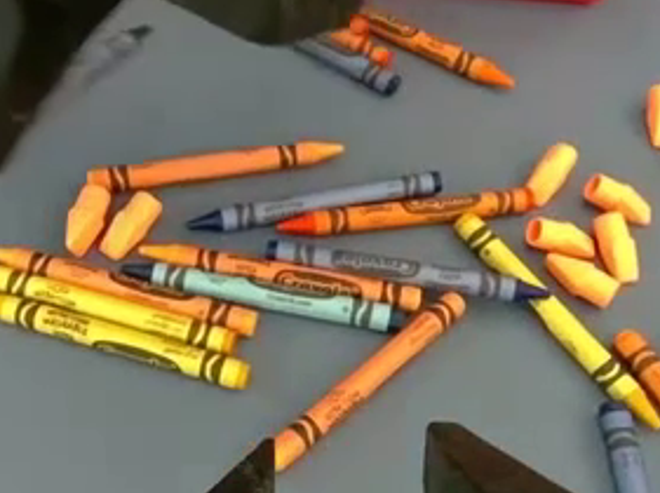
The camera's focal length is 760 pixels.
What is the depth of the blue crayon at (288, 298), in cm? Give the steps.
Actual size ≈ 9.2 cm
Edge pixels: (123, 267), (404, 321)
Size in the image = √((404 − 123)² + (321 − 267)²) = 286 px
Depth = focal length × actual size ÷ size in the image = 760 × 9.2 ÷ 286 = 24.4 cm
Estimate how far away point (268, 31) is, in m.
0.160
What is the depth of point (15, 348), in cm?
23.5
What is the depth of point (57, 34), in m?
0.197
